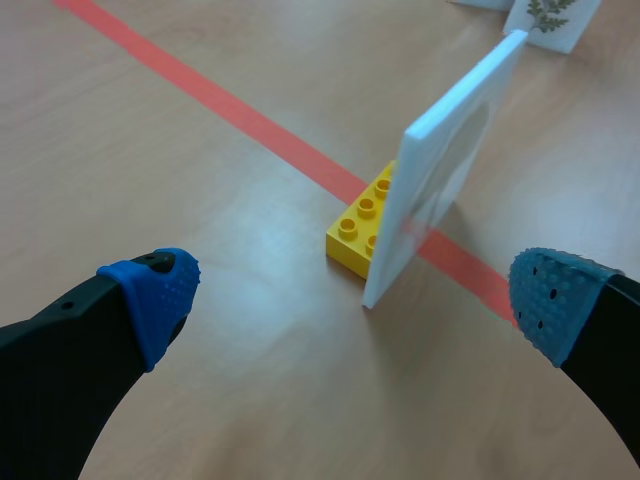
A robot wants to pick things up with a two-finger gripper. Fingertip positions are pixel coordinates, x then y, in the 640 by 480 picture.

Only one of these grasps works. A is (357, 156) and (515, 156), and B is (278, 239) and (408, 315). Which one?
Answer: A

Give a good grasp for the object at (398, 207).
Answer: [[377, 220], [510, 90]]

